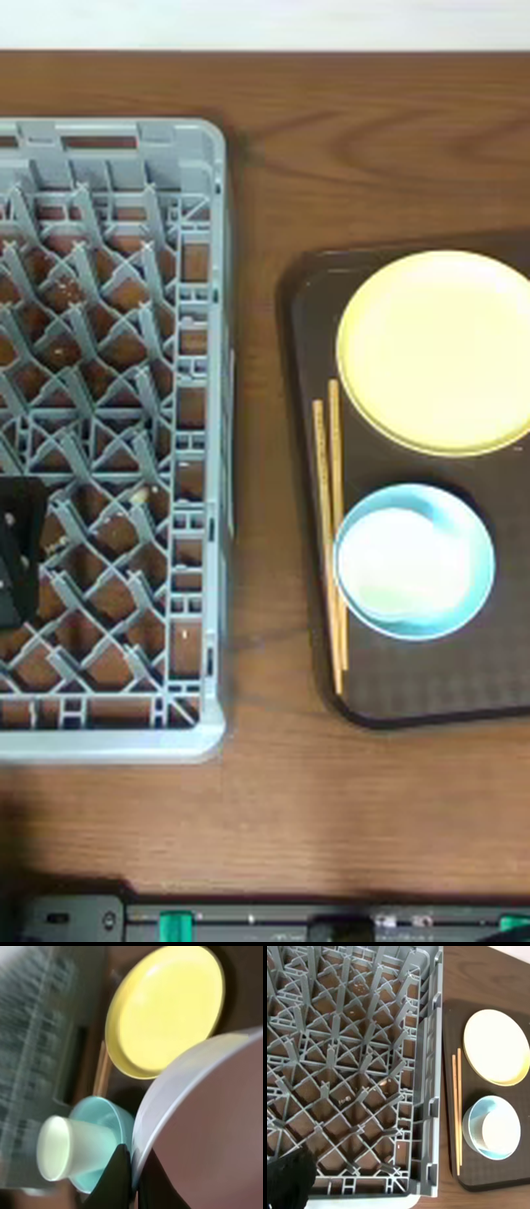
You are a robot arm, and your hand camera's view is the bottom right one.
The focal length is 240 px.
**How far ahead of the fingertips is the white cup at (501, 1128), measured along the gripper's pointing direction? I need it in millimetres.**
around 257 mm

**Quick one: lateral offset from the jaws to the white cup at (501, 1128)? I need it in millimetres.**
right by 130 mm

